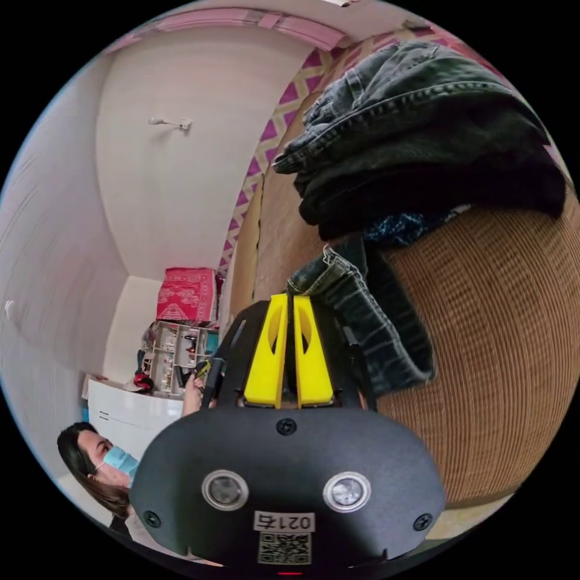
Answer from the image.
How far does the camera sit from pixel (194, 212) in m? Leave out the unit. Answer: 2.85
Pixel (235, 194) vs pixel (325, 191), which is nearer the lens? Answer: pixel (325, 191)
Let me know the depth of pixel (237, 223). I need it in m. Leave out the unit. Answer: 3.18
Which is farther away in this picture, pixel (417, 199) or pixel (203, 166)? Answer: pixel (203, 166)
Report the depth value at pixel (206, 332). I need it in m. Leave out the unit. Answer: 4.35
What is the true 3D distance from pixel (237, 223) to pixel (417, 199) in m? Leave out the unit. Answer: 3.49
